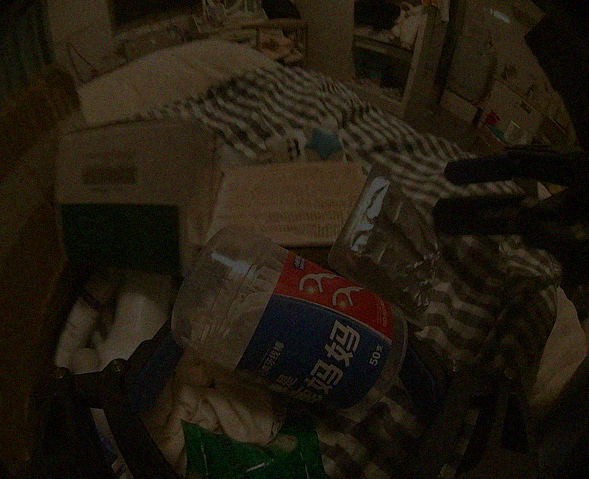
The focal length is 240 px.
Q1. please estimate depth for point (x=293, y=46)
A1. It's 126.8 cm away.

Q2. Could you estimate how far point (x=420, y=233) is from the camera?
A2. The camera is 14.1 cm from point (x=420, y=233).

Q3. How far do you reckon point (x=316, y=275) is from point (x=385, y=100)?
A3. roughly 223.3 cm

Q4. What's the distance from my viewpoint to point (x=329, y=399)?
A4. Roughly 7.8 cm from the viewpoint.

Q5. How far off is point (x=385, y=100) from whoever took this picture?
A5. Close to 173.8 cm.

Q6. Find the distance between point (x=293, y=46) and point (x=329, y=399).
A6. About 187.0 cm apart.

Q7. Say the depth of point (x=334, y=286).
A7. It's 9.0 cm away.

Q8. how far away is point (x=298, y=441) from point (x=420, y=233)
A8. Roughly 14.3 cm in a straight line.

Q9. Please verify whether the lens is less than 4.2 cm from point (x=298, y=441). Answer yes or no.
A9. no

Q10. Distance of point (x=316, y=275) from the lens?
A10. It's roughly 9.1 cm from the lens.

